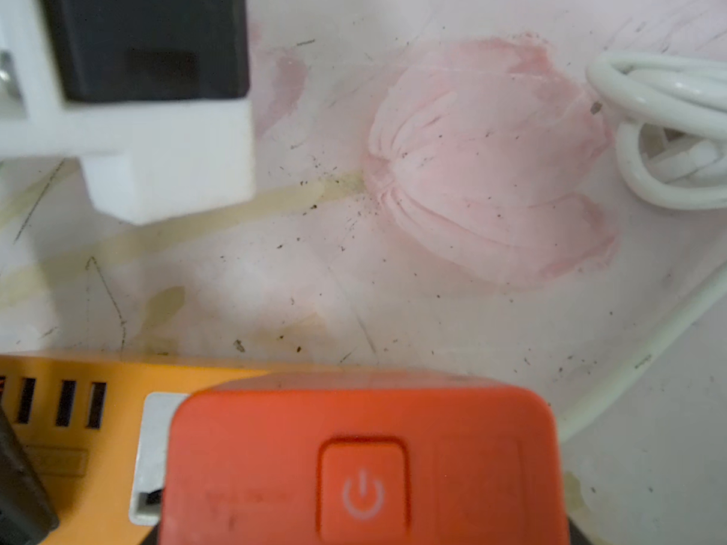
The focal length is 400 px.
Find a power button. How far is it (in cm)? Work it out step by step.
Pixel: (361, 469)
Edges: (320, 492), (406, 492)
Size in pixels = 406 − 320 = 86 px
True size ≈ 1.2 cm
Depth = focal length × true size / size in pixels = 400 × 1.2 / 86 = 5.6 cm
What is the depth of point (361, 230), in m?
0.168
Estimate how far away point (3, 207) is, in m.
0.171
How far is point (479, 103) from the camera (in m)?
0.180
